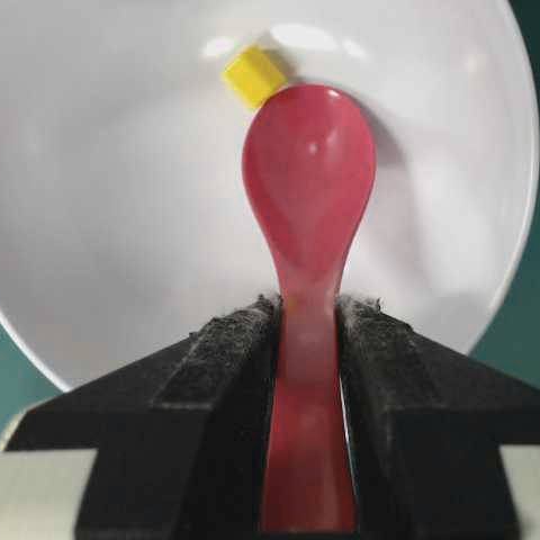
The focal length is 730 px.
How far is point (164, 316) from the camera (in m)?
0.224
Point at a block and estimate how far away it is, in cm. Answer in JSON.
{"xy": [254, 75], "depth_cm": 21.1}
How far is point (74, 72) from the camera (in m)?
0.210
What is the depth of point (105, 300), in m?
0.216
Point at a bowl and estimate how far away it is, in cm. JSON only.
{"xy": [100, 203], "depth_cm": 22.3}
